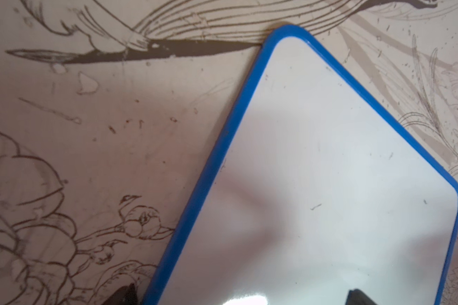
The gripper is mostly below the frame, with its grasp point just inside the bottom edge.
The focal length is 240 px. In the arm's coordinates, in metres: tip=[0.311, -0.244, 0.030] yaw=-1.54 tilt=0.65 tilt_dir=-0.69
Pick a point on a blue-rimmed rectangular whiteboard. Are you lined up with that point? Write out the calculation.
Blue-rimmed rectangular whiteboard: pixel (317, 181)
Spot straight below the gripper: (224, 282)
Gap right in the picture ≈ 0.056 m
Gap up in the picture ≈ 0.043 m
Picture right, in the arm's axes = (cos(yaw), sin(yaw)) = (cos(-1.54), sin(-1.54)) = (0.031, -1.000)
Picture up, in the arm's axes = (-sin(yaw), cos(yaw)) = (1.000, 0.031)
Move = gap right · picture right + gap up · picture up = 0.056 · (0.031, -1.000) + 0.043 · (1.000, 0.031) = (0.045, -0.055) m
Goal = tip + move = (0.311, -0.244) + (0.045, -0.055) = (0.356, -0.299) m
Length of the move = √(0.045² + (-0.055)²) = 0.071 m
Lined up (within 0.02 m)? 0.071 ≥ 0.02, so no
